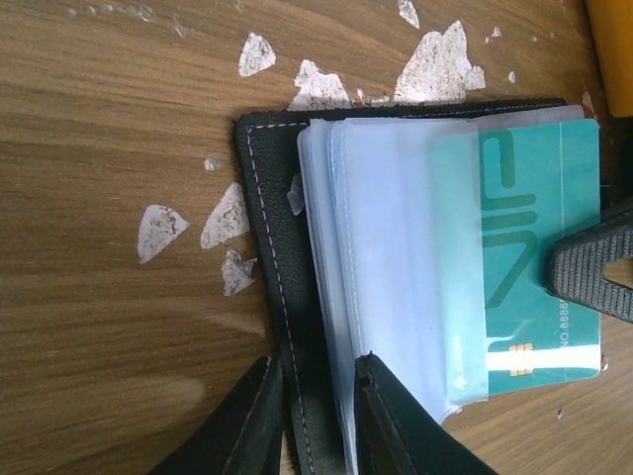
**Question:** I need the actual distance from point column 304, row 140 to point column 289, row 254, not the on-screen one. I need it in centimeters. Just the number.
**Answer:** 2.7

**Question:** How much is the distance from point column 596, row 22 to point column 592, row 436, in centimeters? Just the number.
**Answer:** 21.3

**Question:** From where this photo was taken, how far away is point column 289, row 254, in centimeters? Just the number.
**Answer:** 9.5

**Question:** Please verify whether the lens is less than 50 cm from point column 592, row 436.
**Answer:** yes

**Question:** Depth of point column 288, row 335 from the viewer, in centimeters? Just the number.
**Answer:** 9.8

